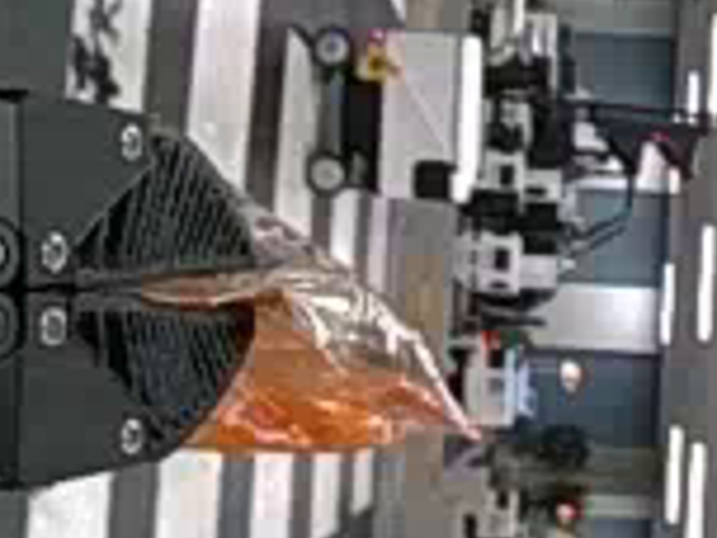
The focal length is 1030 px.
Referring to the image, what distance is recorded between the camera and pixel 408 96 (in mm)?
4505

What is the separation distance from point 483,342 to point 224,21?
6160 millimetres

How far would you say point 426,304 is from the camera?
7.620 meters

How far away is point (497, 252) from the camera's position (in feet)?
30.862

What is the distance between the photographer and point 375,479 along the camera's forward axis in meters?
6.625

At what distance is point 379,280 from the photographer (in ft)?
20.871

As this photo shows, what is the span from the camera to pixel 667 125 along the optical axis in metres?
6.361

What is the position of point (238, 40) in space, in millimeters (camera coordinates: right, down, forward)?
(-390, -785, 3683)

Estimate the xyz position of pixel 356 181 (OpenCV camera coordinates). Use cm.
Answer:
(0.9, -39.2, 472.7)

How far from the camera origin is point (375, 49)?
176.39 inches

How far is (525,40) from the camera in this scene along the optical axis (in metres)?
9.434

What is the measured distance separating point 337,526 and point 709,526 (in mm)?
5019

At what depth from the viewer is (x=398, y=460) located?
273.17 inches

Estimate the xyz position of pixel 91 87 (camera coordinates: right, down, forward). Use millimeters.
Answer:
(-630, -444, 2698)
